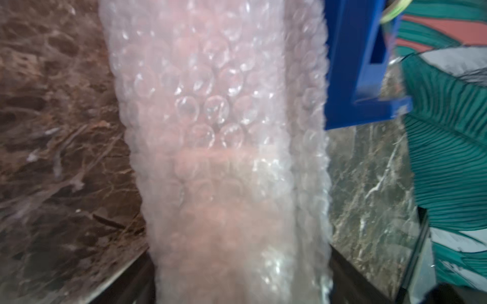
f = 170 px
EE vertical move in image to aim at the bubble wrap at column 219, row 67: up
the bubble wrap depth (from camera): 6 cm
